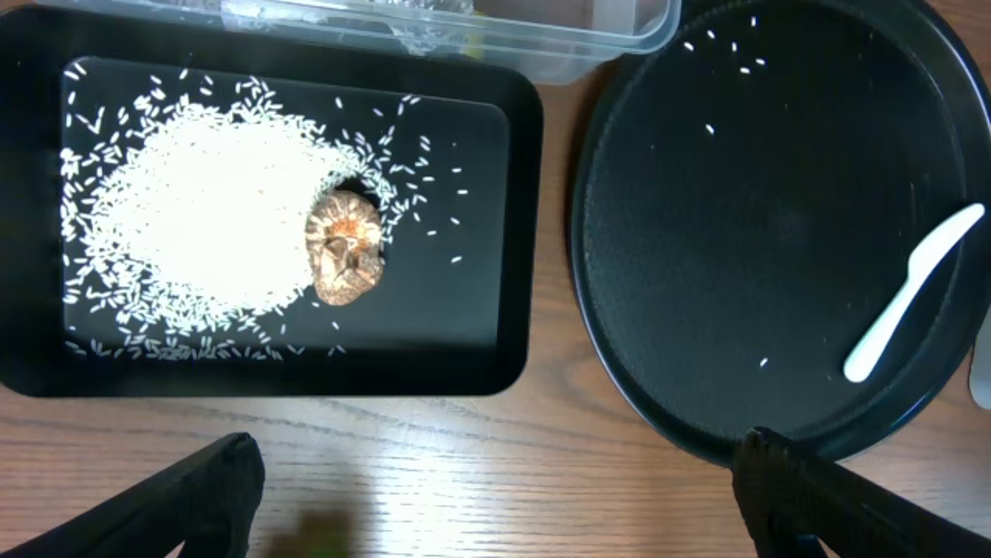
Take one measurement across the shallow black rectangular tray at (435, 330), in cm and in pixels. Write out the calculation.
True span ≈ 19.5 cm
Edge pixels: (270, 37), (270, 394)
Span in pixels = 394 - 37 = 357 px
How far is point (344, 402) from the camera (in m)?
0.32
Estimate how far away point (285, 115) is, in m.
0.29
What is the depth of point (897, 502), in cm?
6.4
